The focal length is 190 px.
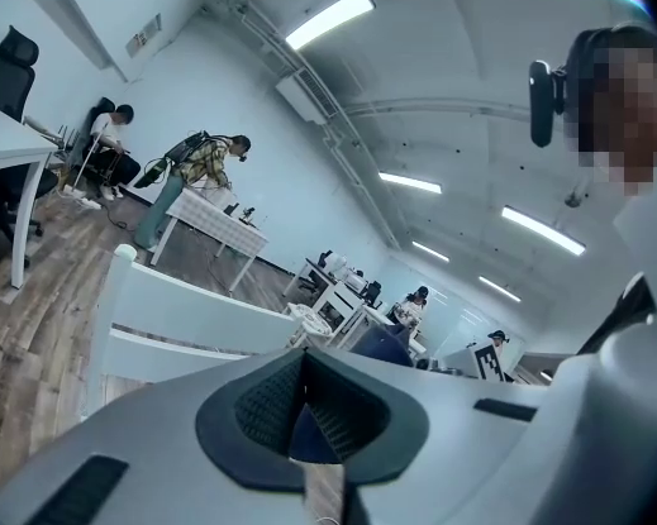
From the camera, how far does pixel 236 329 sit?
0.994ft

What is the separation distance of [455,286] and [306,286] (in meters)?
4.326

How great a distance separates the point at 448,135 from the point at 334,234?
10.882 ft

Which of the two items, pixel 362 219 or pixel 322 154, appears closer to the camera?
pixel 322 154

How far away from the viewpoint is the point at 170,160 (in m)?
1.330

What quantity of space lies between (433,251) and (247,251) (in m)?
5.139

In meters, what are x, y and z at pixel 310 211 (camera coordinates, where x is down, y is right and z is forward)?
(-1.145, -0.388, 4.205)

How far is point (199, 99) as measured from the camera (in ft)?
6.264

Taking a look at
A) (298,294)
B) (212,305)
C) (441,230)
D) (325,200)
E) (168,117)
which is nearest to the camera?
(212,305)

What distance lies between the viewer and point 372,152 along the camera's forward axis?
4003mm

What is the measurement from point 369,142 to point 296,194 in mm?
1958

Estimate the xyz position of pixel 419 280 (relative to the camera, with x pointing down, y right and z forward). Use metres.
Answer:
(0.548, 2.824, 5.714)

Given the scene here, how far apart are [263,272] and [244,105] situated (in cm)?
296.4

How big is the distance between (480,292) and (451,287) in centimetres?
86.0

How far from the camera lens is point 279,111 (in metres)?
2.783

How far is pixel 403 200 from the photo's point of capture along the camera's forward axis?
5136 mm

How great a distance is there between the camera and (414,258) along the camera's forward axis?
6013mm

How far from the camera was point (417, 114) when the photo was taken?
7.973 ft

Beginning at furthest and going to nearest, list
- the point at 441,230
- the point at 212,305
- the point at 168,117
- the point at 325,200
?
the point at 441,230 > the point at 325,200 > the point at 168,117 > the point at 212,305

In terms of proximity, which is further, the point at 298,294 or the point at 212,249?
the point at 298,294

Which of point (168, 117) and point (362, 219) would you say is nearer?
point (168, 117)

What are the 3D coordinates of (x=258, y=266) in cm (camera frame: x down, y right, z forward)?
(7.8, -136.9, 360.2)

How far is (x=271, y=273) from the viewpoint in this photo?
12.152 ft
